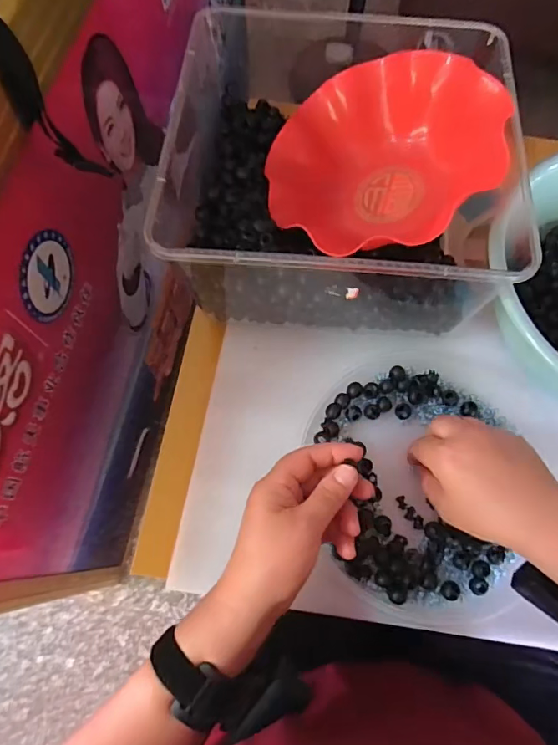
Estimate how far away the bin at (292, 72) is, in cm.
45.0
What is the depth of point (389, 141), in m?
0.404
